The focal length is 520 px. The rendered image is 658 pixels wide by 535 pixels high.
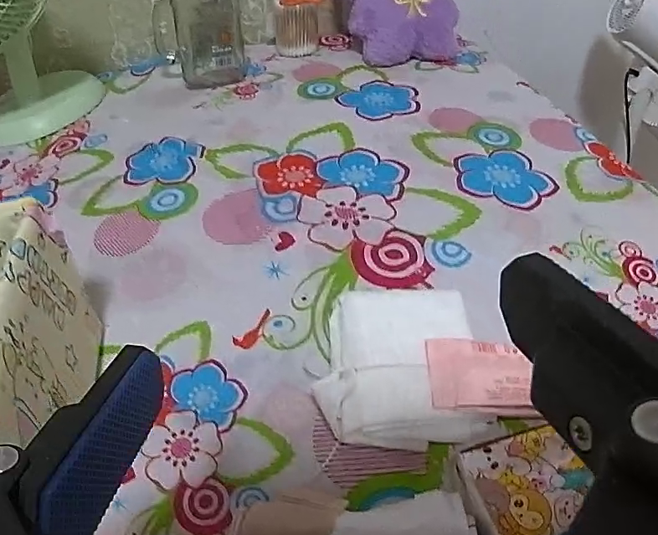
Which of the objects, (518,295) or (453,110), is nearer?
(518,295)

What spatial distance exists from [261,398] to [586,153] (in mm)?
340

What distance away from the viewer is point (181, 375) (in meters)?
0.27

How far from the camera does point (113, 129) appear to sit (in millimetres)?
488

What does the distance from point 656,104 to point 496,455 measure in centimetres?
72.4

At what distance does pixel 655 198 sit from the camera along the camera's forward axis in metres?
0.35

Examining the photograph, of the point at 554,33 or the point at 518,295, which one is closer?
the point at 518,295

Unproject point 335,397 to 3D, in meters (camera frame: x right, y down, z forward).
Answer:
(0.002, 0.058, 0.225)

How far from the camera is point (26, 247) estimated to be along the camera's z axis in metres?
0.20

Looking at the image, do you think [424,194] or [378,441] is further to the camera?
[424,194]

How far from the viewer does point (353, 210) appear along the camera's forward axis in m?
0.36

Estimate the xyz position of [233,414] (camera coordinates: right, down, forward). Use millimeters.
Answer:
(-48, 73, 245)

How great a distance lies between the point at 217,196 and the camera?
1.262 ft

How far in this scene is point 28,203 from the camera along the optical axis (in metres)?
0.22

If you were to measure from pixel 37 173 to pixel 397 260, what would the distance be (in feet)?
1.16

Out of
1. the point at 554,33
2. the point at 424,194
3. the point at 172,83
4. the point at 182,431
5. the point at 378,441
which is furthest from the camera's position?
the point at 554,33

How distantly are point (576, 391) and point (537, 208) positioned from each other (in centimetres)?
31.5

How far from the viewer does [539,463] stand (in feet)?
0.62

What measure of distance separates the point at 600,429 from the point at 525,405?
0.18m

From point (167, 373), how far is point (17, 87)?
1.467 ft

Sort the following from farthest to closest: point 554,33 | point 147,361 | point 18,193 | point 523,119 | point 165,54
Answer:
1. point 554,33
2. point 165,54
3. point 523,119
4. point 18,193
5. point 147,361

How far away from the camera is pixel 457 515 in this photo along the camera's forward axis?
0.18 m

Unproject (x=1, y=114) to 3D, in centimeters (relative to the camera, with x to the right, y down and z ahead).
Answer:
(-39.5, -16.6, 50.4)
